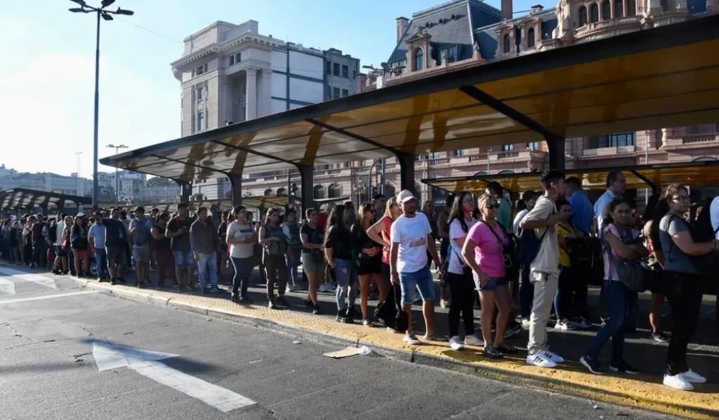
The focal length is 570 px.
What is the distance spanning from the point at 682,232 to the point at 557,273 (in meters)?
1.17

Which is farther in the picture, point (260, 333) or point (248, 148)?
point (248, 148)

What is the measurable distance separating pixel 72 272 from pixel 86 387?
1245cm

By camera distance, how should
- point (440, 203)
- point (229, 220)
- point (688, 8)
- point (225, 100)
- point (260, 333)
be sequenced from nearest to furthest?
point (260, 333) < point (229, 220) < point (688, 8) < point (440, 203) < point (225, 100)

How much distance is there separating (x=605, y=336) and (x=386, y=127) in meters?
5.79

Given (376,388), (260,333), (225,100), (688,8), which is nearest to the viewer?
(376,388)

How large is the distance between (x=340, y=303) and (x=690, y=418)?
15.9 feet

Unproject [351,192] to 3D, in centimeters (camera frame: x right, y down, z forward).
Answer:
(-77, -170, 5394)

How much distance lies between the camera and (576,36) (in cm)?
4197

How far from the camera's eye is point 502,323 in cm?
611

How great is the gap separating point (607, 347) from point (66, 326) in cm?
804

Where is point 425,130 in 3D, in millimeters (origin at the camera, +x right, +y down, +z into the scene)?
(1221, -1467, 10430)

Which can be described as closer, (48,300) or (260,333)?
(260,333)

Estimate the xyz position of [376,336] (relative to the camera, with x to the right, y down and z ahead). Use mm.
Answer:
(220, 1620, 7246)

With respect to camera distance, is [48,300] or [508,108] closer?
[508,108]

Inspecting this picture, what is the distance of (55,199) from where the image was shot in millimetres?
26219

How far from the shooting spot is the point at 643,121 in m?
10.0

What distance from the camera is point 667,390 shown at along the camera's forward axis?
479 centimetres

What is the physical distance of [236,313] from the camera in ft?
30.2

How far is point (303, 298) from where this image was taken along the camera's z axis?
10953mm

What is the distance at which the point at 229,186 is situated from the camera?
69.4 meters

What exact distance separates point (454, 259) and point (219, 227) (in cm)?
821

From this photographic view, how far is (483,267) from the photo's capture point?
19.5 ft
